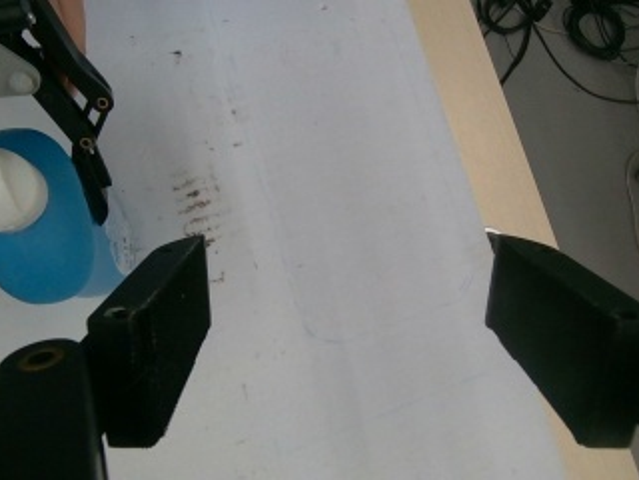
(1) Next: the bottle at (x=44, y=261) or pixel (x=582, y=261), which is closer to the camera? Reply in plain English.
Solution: Of the bottle at (x=44, y=261) and pixel (x=582, y=261), nearest the camera position is the bottle at (x=44, y=261).
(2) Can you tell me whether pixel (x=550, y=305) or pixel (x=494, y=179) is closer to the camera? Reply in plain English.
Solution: Of pixel (x=494, y=179) and pixel (x=550, y=305), the one nearer the lens is pixel (x=550, y=305).
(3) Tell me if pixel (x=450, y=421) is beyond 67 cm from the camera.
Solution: No.
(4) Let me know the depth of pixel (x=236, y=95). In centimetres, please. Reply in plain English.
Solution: Relative to the camera, pixel (x=236, y=95) sits at a depth of 40.5 cm.
